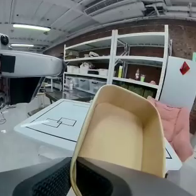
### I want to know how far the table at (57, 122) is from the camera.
Roughly 0.49 meters

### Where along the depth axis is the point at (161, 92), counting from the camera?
Roughly 1.55 meters

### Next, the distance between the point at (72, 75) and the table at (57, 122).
Roughly 3.08 meters

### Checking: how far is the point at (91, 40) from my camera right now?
Roughly 3.25 meters

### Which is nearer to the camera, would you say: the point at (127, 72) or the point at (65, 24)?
The point at (127, 72)

